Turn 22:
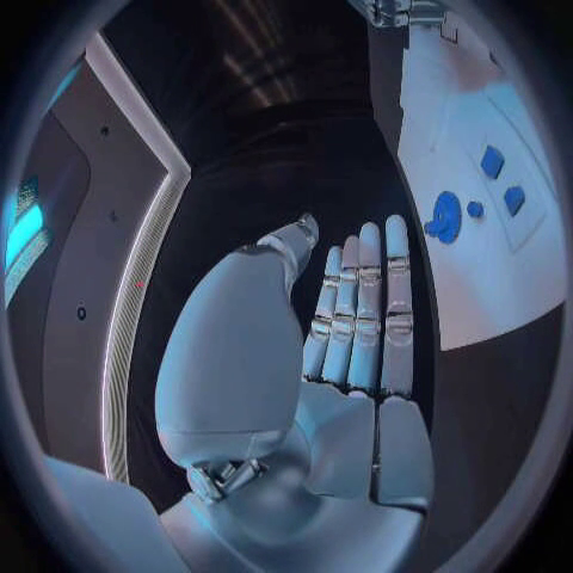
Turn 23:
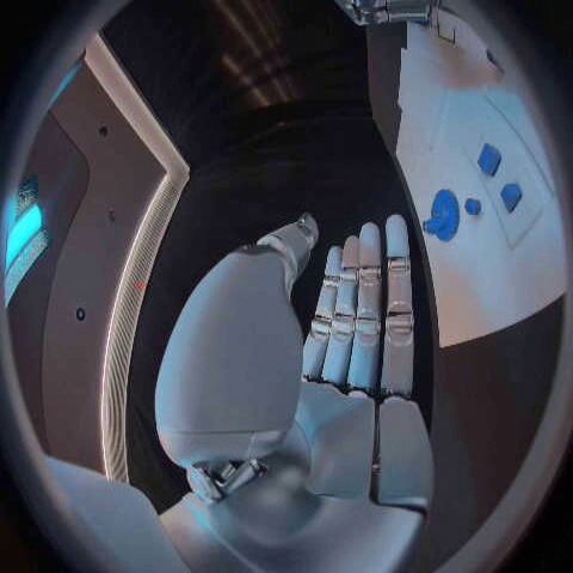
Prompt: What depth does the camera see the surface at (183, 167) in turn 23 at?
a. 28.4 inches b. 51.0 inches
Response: b

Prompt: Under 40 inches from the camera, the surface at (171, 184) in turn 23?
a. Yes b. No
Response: b

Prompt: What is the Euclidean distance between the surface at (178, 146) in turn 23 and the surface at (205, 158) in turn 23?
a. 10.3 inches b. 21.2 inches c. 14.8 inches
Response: c

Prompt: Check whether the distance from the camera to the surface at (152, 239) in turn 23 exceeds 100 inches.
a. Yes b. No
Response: b

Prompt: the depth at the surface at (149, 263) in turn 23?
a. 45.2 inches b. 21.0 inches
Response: a

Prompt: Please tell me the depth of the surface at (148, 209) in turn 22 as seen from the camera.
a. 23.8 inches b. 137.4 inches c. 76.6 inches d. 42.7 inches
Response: d

